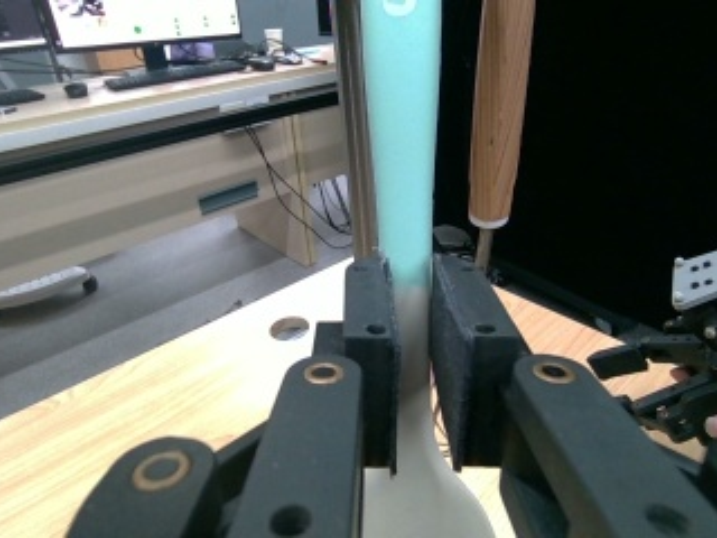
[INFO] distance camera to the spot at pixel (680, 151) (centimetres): 85.9
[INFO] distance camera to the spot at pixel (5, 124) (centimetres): 115.2
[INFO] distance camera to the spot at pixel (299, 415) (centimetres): 6.3
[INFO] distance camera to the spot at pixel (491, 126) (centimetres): 16.9
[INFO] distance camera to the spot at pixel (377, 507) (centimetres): 11.9
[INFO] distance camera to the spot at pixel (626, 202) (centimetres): 97.0
